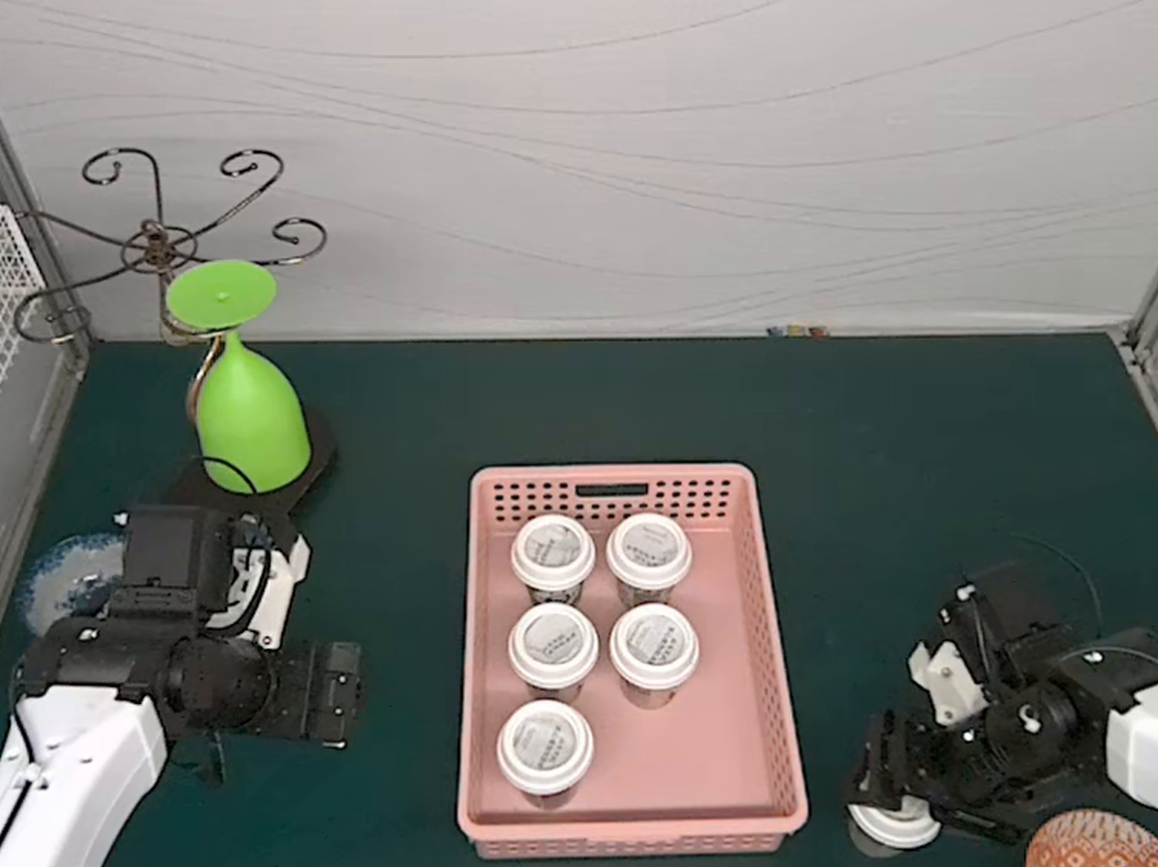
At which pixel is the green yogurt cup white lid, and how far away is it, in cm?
(552, 555), 98.2 cm
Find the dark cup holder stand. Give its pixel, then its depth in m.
(156, 246), 0.851 m
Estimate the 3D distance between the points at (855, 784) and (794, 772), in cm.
4.5
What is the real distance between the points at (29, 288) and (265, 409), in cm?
18.5
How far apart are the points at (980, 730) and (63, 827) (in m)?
0.537
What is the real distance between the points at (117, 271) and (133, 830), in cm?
45.7
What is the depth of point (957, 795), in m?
0.744
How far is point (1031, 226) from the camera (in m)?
1.181
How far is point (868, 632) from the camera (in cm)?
102.3
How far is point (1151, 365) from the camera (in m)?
1.289
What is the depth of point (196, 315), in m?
0.774
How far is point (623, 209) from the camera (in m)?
1.161
